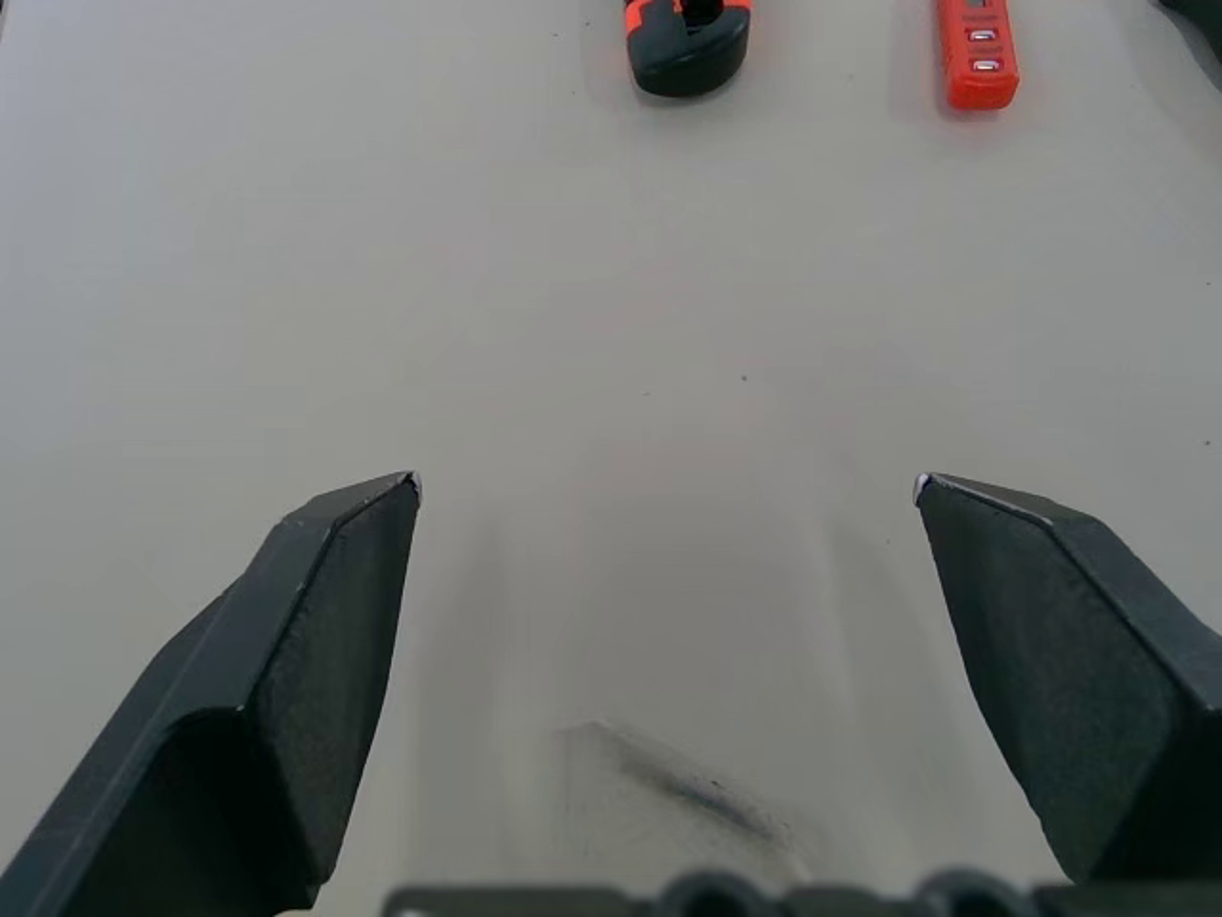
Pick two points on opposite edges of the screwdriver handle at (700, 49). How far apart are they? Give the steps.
Actual size ≈ 3.4 cm
Endpoints: (627, 49), (745, 49)
Size in the image = 745 - 627 = 118 px
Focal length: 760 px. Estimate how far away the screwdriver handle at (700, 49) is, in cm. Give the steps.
Depth = focal length × actual size / size in the image = 760 × 3.4 / 118 = 21.9 cm
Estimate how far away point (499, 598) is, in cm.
15.8
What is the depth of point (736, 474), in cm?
16.9
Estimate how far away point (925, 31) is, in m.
0.229
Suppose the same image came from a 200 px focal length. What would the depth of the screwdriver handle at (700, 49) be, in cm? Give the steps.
Depth = focal length × actual size / size in the image = 200 × 3.4 / 118 = 5.8 cm
